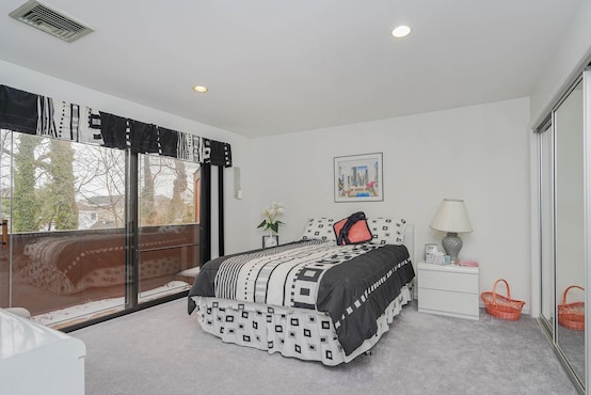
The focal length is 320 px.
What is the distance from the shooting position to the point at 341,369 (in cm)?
213

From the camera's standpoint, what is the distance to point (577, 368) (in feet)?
6.20

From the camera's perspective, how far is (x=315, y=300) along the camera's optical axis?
7.06 feet

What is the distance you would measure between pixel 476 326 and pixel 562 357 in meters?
0.77

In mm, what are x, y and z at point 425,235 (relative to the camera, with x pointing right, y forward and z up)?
(1611, 3821, -472)

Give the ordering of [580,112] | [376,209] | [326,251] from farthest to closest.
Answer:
[376,209] > [326,251] > [580,112]

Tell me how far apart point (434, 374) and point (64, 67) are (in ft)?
12.1

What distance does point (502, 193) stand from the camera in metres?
3.41

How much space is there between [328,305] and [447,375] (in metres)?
0.92

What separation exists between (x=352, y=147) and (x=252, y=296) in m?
2.68

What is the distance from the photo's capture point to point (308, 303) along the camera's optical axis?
2174mm

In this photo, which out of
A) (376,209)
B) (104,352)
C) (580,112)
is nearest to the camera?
(580,112)

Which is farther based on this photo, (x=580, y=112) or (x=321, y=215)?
(x=321, y=215)

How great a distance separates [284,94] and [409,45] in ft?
4.53

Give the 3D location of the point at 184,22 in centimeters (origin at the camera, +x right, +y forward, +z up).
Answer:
(-71, 211, 112)

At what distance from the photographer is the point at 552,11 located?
1.90 m

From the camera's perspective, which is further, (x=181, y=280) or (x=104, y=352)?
(x=181, y=280)

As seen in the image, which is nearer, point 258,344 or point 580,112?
point 580,112

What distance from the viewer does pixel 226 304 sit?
103 inches

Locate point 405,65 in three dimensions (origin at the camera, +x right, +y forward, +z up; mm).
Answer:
(932, 2647, 1104)

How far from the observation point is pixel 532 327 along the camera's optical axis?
279cm

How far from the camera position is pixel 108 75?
2892mm

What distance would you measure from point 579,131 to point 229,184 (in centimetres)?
401
